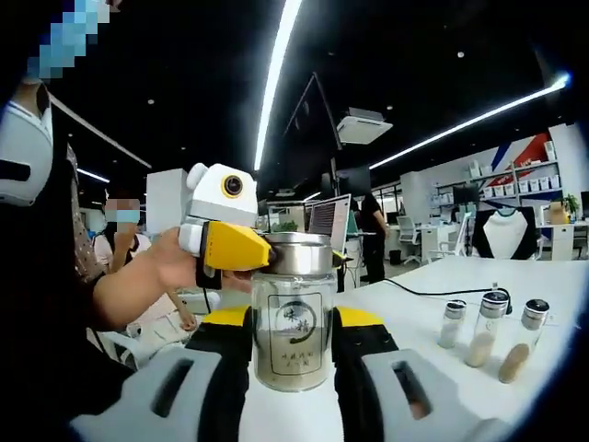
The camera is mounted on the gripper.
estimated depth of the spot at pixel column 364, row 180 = 1944 millimeters.
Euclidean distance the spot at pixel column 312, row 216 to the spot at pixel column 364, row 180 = 1194 millimeters.
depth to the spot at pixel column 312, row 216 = 1046 millimeters.
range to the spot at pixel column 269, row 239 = 91 millimeters.
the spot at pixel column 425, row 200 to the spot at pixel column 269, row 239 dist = 6184 millimeters.
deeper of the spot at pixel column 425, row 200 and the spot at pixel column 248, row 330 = The spot at pixel column 425, row 200.
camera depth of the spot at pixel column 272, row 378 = 80 millimeters.
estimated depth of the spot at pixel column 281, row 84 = 2229 millimeters.
